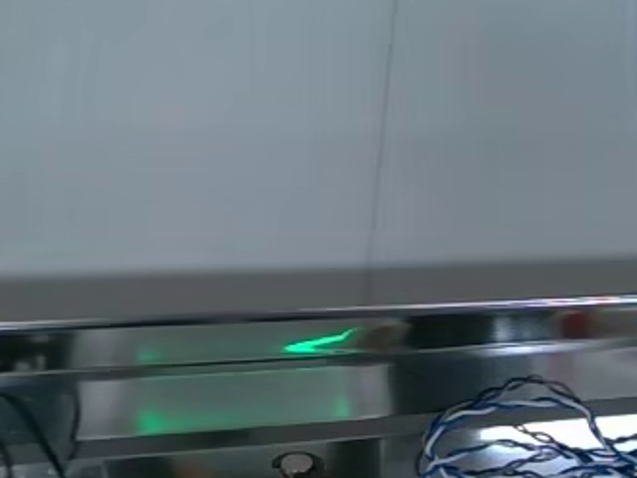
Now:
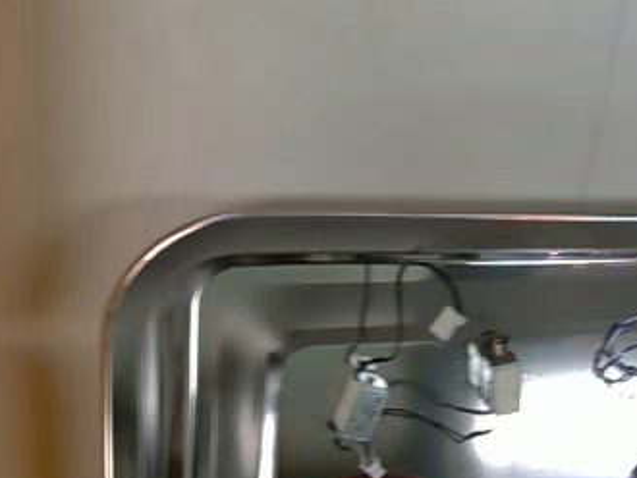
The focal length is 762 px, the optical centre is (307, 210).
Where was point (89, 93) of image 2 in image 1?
out of view
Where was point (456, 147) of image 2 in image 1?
[175, 204]
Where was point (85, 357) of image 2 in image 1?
out of view
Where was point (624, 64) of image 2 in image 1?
[412, 85]
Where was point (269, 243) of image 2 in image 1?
out of view
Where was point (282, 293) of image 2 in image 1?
out of view
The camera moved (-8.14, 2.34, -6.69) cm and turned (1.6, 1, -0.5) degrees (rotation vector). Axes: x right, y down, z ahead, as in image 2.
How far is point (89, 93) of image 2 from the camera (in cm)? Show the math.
Match in image 1: out of view, so can't triangulate
Depth ≈ 21.4 cm
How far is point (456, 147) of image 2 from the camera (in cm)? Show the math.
Match in image 1: (175, 204)
Lens distortion: small
Corrected for the turn = (175, 204) rotated by (-1.6, -1, 0.5) degrees = (161, 224)
Disparity in x = 161 − 456 = -295 px
Pixels from centre = 161 − 307 = -146 px
Depth = (focal length × move right − pixels from centre × move ahead) ÷ disparity = (762 × (-8.14) − (-146) × (-6.69)) ÷ (-295) = (-6202.68 − 976.74) ÷ (-295) = -7179.42 ÷ (-295) = 24.3 cm
